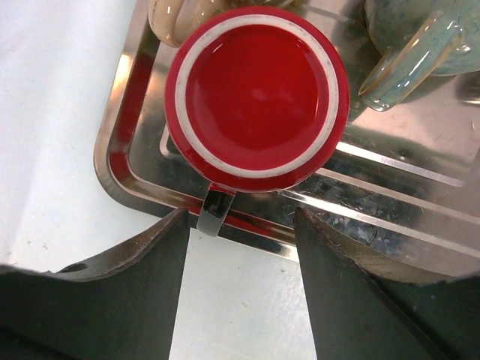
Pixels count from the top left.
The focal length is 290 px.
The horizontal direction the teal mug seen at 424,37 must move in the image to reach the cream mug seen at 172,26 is left.
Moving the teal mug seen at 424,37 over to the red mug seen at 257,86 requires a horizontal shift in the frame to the left.
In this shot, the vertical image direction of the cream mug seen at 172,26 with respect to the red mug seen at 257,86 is up.
